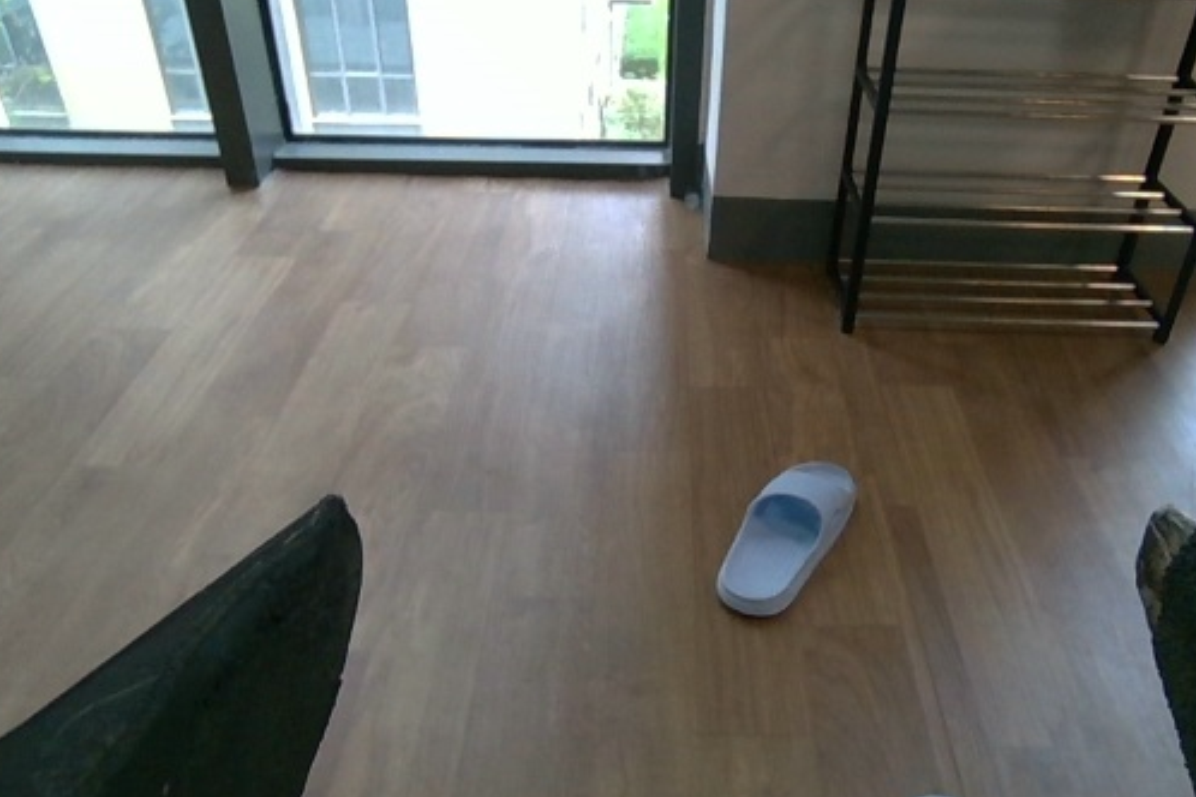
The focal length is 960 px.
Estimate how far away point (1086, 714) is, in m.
0.788
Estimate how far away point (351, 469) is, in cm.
103.3
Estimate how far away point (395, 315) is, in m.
1.308
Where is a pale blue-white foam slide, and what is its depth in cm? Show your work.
Location: (803, 507)
Endpoints: (747, 510), (819, 561)
Span in the image = √((819 − 747)² + (561 − 510)²) = 88 px
Actual span ≈ 8.6 cm
Distance = focal length × actual span ÷ span in the image = 960 × 8.6 ÷ 88 = 93.8 cm
